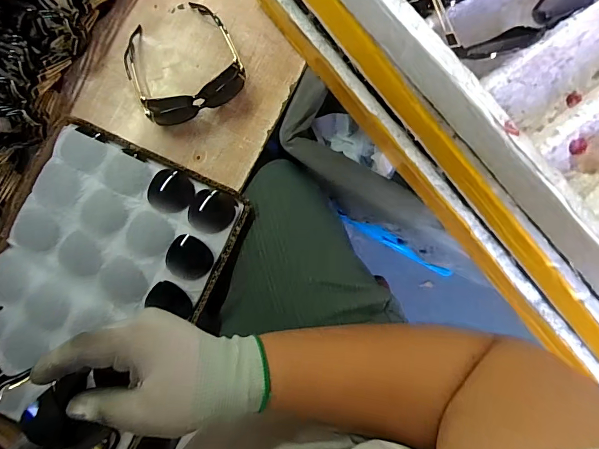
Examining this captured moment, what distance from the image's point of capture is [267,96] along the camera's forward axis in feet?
1.808

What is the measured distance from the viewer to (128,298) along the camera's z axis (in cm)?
48.2

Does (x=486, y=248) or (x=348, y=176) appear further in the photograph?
(x=348, y=176)

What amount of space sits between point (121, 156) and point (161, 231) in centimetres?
11.5

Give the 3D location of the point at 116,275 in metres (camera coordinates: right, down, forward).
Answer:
(-0.237, 0.066, 0.483)

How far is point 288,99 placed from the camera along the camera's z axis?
0.554m

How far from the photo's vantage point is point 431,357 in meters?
0.329

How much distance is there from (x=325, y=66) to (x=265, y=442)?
438 millimetres

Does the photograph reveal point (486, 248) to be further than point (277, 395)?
Yes

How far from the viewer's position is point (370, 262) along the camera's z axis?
4.575 ft

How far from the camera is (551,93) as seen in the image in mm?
369

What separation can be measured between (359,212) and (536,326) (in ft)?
0.911

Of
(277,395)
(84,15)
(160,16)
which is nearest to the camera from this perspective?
(277,395)

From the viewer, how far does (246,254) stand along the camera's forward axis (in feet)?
1.690

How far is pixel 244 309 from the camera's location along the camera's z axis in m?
0.517

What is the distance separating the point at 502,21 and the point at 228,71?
0.306 meters

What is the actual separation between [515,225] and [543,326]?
0.590 ft

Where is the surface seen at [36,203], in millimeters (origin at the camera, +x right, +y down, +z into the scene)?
(-350, -28, 480)

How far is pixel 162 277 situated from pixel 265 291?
13.2 centimetres

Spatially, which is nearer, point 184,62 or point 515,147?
point 515,147

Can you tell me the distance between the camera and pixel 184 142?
1.771 feet

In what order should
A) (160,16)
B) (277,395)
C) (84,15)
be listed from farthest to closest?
(160,16) → (84,15) → (277,395)

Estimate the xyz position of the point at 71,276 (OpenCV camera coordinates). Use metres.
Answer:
(-0.299, 0.068, 0.484)
